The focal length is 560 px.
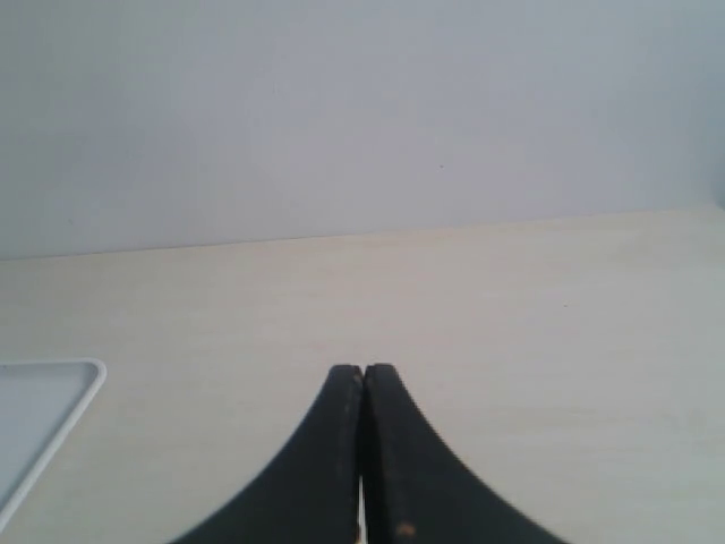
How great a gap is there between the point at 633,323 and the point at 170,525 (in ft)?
1.289

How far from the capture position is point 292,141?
627 millimetres

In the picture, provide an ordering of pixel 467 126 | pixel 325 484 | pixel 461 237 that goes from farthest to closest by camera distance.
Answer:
pixel 461 237 > pixel 467 126 > pixel 325 484

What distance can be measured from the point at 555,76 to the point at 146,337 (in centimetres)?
48.7

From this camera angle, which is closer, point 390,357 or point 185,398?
point 185,398

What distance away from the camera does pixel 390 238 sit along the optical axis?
0.672 metres

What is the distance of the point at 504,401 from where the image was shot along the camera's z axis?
0.410 meters

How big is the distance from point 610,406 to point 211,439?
0.284m

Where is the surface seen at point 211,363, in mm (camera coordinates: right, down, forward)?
(-127, 97, 477)

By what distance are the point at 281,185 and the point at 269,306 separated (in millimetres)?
165

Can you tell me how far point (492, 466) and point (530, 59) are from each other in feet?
1.363

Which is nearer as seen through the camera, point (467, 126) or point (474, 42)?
point (474, 42)

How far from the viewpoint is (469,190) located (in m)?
0.656

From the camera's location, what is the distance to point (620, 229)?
650 mm

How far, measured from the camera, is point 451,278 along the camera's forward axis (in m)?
0.576

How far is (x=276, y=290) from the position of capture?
0.581 m

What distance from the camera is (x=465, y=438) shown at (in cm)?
38.1

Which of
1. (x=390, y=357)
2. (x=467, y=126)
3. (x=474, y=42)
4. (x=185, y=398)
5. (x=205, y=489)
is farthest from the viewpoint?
(x=467, y=126)

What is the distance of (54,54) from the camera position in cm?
58.4

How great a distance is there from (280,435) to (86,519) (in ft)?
0.417

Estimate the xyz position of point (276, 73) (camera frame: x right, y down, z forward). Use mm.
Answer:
(-88, -187, 592)

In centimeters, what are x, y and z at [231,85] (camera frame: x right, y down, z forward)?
(-13.8, -17.5, 59.8)
